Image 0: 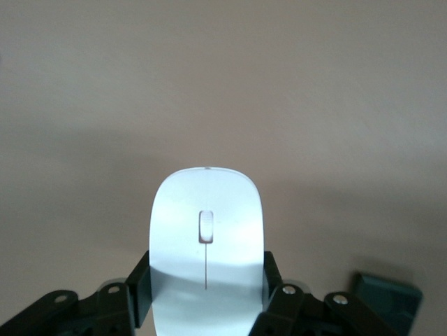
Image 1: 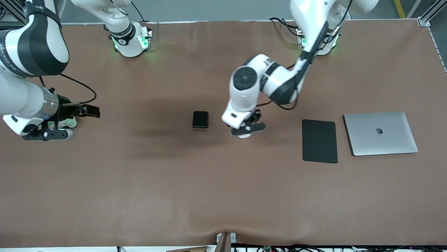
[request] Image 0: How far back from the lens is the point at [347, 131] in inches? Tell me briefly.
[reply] Around 11.5 in.
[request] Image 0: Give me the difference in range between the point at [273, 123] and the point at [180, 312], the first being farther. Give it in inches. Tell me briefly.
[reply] Roughly 6.2 in farther from the camera.
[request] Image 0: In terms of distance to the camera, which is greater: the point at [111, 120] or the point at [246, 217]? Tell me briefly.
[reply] The point at [111, 120] is further away.
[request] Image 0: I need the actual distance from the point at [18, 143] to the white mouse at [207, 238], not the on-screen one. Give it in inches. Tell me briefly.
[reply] I get 11.7 in.
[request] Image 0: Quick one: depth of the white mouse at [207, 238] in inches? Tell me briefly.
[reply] Depth: 5.1 in.
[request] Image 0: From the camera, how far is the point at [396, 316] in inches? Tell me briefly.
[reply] 11.9 in or so.
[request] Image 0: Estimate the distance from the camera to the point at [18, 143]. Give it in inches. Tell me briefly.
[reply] Roughly 12.1 in.
